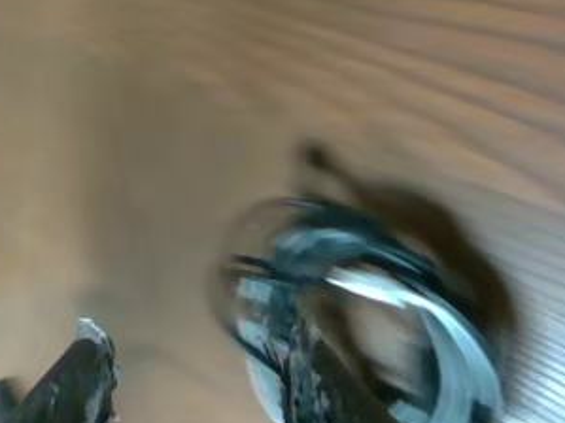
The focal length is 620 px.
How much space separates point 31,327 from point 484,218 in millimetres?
517

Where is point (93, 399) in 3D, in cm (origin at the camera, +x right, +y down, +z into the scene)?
(-2.5, 2.5, 8.0)

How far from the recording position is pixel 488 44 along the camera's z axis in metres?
0.27

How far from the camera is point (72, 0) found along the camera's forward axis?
0.55 metres

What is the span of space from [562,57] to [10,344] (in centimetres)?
64.0

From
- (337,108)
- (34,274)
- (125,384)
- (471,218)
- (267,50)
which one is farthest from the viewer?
(34,274)

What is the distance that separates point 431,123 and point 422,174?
23 millimetres

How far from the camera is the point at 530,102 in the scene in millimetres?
256

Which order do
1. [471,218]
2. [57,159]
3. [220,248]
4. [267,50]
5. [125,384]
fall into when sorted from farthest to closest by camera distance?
[57,159] > [125,384] > [220,248] > [267,50] > [471,218]

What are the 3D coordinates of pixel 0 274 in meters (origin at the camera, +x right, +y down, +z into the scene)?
(-0.338, 0.078, 0.703)

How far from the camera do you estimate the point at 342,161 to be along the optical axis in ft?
1.06

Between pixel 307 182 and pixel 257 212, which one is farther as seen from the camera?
pixel 257 212

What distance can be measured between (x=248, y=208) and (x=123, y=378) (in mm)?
207

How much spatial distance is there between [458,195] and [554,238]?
0.04m

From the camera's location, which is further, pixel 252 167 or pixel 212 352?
pixel 212 352

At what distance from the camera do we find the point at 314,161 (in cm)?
33.7

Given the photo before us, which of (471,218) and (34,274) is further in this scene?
(34,274)

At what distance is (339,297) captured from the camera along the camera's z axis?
32.8cm

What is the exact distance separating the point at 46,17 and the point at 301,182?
40.6cm

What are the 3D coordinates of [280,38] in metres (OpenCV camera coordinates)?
(-0.002, -0.100, 0.353)

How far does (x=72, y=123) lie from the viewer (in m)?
0.56

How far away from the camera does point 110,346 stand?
1.658 ft

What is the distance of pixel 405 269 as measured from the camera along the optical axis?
0.28m
